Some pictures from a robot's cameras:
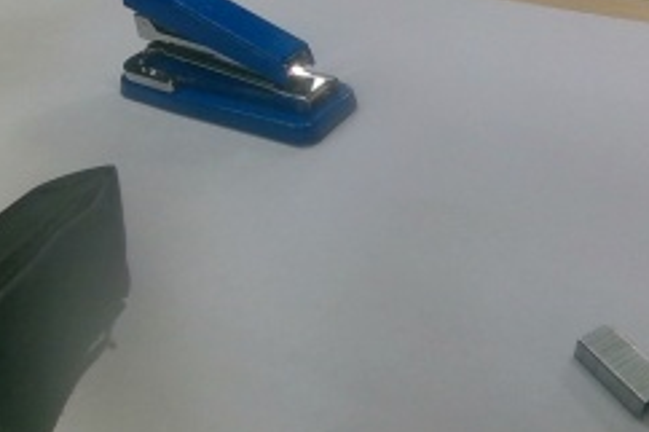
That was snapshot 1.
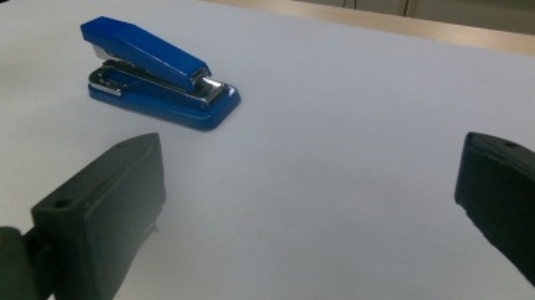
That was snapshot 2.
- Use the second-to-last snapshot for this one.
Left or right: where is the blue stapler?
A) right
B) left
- B) left
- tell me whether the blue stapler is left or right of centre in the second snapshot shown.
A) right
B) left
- B) left
